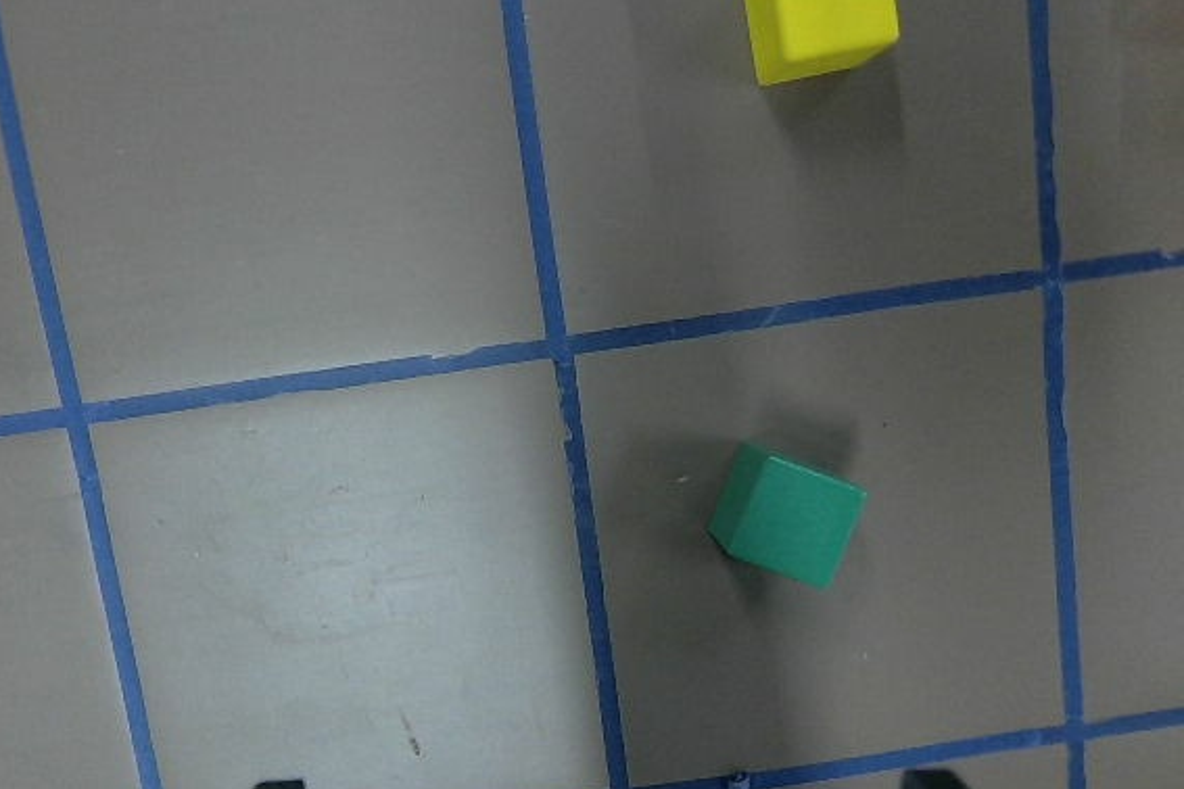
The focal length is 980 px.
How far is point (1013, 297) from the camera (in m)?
0.474
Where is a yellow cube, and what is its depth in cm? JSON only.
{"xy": [821, 7], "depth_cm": 40.8}
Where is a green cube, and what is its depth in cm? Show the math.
Location: (786, 512)
Opposite edges: (718, 491), (848, 542)
Apparent span = √((848 − 718)² + (542 − 491)²) = 140 px
True span ≈ 6.7 cm
Depth = focal length × true span ÷ apparent span = 980 × 6.7 ÷ 140 = 46.9 cm
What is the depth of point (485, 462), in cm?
48.5
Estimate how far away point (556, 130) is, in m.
0.452
